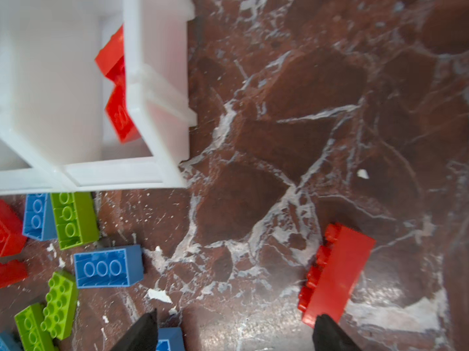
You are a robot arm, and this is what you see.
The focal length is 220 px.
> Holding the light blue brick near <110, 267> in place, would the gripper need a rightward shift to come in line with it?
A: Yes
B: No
B
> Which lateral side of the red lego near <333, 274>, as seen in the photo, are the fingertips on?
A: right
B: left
B
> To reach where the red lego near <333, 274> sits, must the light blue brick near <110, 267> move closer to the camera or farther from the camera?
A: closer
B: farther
A
